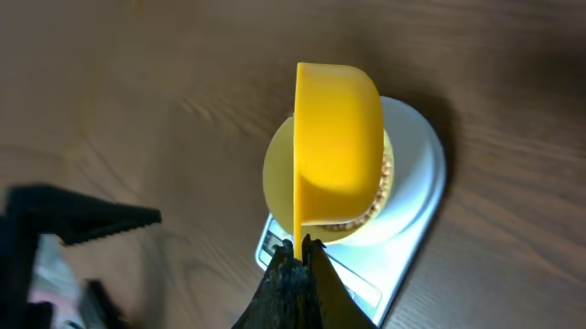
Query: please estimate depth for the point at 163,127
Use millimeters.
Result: 551 mm from the camera.
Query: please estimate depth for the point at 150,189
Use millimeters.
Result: 533 mm from the camera.
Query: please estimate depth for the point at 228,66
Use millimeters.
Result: 476 mm from the camera.
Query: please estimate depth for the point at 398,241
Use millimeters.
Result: 251 mm from the camera.
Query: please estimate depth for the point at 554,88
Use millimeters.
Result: 231 mm from the camera.
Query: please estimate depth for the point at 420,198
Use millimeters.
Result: 237 mm from the camera.
